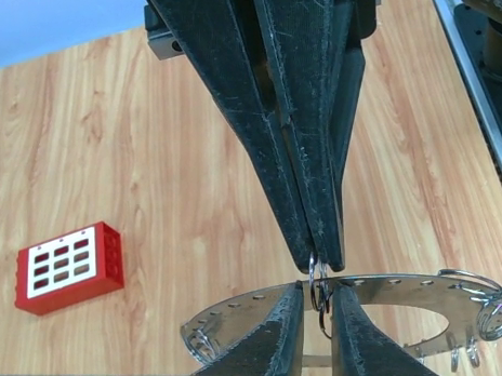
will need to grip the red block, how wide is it 2.7 in
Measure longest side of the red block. 4.0 in
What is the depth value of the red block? 17.7 in
